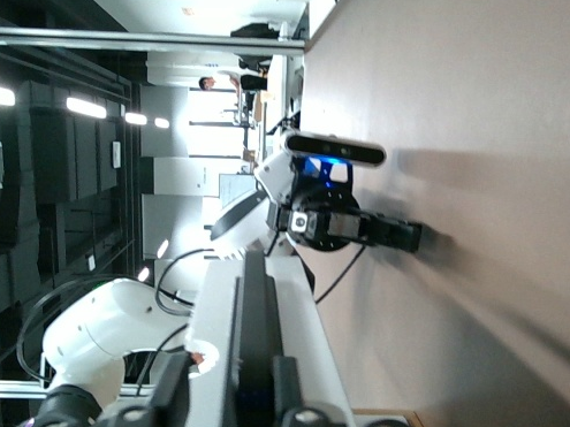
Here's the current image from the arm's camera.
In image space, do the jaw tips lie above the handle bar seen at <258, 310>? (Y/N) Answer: N
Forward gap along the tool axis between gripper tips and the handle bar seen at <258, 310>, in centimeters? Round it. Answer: 3
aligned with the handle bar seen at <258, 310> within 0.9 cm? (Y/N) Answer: N
